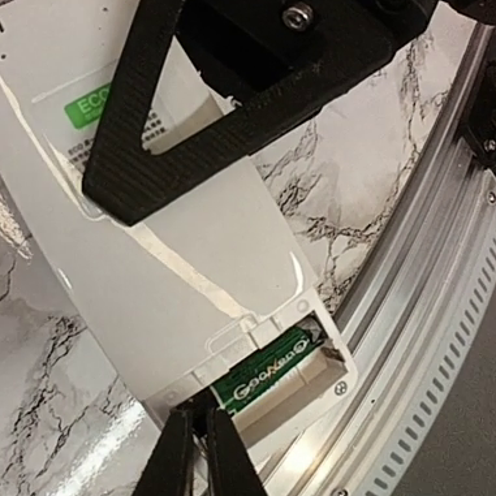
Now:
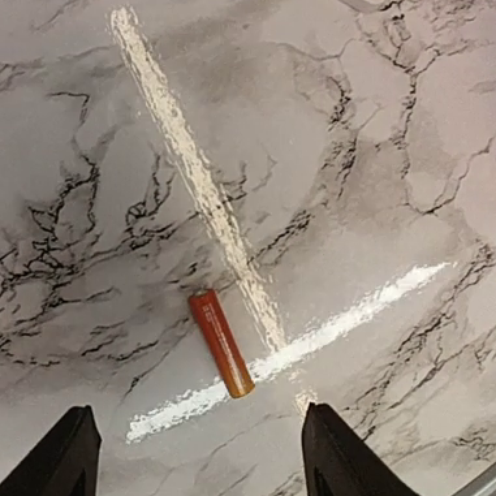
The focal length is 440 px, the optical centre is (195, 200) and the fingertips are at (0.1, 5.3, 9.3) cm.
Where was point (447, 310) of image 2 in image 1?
[45, 385]
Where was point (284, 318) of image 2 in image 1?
out of view
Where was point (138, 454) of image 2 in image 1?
out of view
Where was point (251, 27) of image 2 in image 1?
out of view
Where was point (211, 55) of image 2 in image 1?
out of view
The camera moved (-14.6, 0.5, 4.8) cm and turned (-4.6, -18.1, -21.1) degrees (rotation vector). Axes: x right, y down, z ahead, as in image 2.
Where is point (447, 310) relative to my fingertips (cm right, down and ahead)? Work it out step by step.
Same point in image 1: (45, 385)
Lens distortion: too large to triangulate
Depth by eye ~ 16.9 cm
Right of the camera ~ 11.1 cm
Down from the camera ~ 4.9 cm
Offset = (right, down, depth) - fingertips = (11.1, 4.9, 16.9) - (0.1, 5.3, 9.3) = (11.0, -0.4, 7.6) cm
Is that point where the fingertips would close? no
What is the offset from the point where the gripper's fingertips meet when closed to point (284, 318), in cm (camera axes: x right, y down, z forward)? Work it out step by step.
Same point in image 1: out of view, so can't triangulate
Depth by eye ~ 16.4 cm
Right of the camera ~ 3.4 cm
Down from the camera ~ 4.6 cm
Offset = (right, down, depth) - fingertips = (3.4, 4.6, 16.4) - (0.1, 5.3, 9.3) = (3.3, -0.7, 7.1) cm
Is that point where the fingertips would close? no
